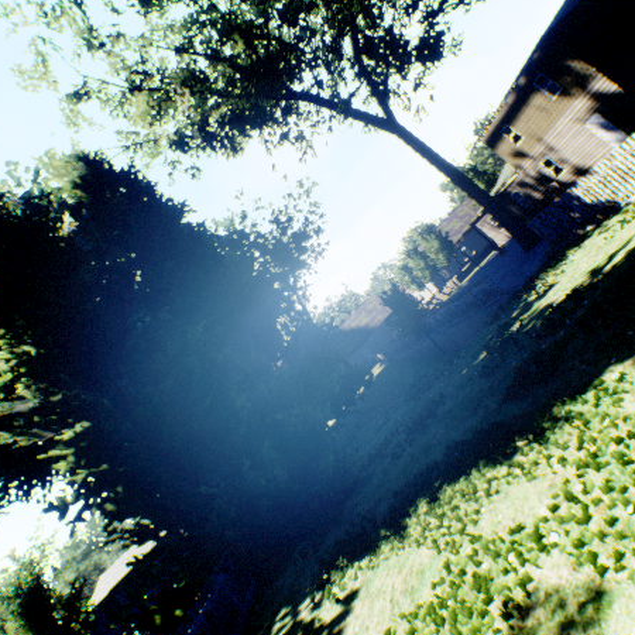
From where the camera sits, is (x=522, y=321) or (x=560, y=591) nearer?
(x=560, y=591)

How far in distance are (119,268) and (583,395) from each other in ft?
42.0

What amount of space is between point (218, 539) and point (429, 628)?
8638 millimetres

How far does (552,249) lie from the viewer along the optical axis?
14.6m

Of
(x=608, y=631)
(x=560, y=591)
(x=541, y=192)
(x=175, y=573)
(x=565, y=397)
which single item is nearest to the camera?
(x=608, y=631)

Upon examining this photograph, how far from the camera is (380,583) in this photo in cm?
646

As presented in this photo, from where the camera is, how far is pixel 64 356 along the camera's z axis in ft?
42.8

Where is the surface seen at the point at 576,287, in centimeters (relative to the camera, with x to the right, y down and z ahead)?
(561, -69, 975)

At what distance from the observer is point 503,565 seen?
4.42 metres

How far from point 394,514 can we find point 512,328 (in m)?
6.01

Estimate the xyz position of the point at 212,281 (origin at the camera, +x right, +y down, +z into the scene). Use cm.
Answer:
(-618, -220, 2648)

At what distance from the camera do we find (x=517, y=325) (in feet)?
38.0

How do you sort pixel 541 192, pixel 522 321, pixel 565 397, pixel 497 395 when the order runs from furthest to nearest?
pixel 541 192 > pixel 522 321 > pixel 497 395 > pixel 565 397

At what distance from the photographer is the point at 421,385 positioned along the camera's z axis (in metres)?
23.3

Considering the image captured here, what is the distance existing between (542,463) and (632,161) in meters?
9.36

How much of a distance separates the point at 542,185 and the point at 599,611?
112 ft

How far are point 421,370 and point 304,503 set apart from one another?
16586 mm

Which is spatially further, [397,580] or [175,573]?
[175,573]

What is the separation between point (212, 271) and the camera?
27861mm

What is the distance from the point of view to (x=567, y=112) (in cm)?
2562

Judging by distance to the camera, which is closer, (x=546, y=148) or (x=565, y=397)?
(x=565, y=397)

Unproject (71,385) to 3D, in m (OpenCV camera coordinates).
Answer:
(-5.96, 1.62, 11.12)

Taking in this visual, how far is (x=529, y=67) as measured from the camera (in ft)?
82.5
